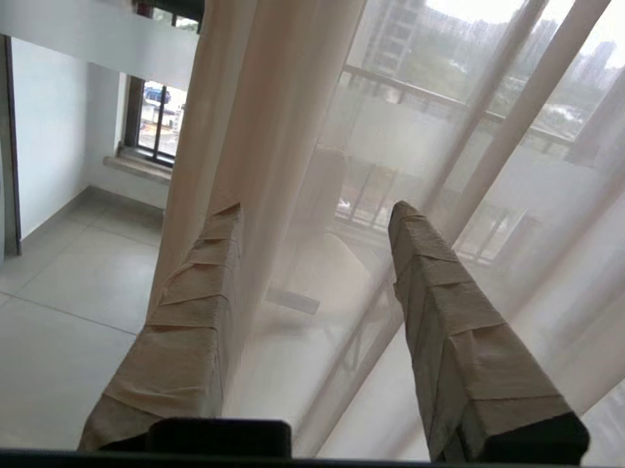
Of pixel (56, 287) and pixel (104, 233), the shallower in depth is pixel (56, 287).
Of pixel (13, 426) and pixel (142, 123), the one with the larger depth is pixel (142, 123).
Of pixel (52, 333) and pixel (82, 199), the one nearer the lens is pixel (52, 333).
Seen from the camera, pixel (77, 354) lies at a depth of 147 centimetres.
